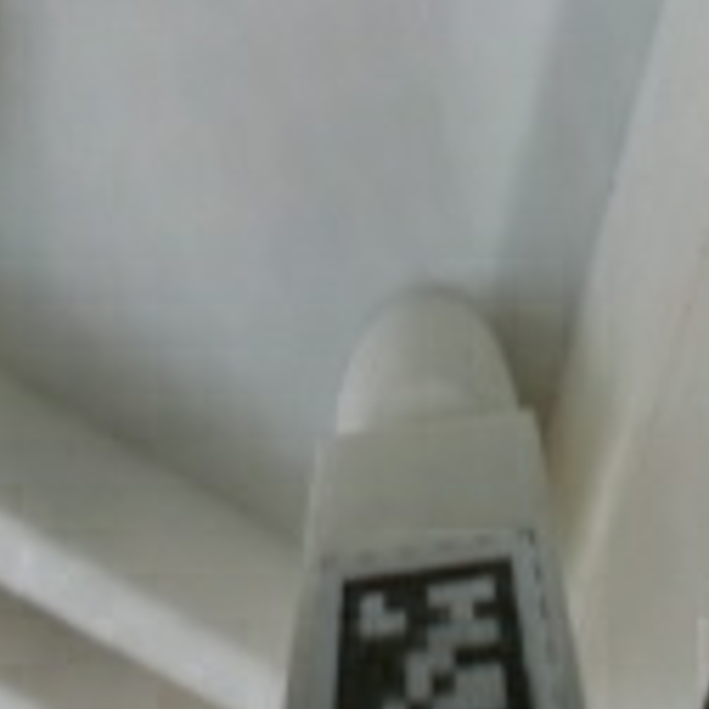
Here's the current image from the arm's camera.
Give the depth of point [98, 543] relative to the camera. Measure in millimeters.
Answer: about 147 mm
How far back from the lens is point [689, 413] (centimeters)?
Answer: about 12.6 cm
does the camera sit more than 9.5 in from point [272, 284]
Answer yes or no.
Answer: no
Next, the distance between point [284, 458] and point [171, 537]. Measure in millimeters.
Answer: about 21 mm
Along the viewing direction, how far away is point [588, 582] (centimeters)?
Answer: about 13.2 cm
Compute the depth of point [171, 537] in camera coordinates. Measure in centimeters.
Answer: about 15.3 cm
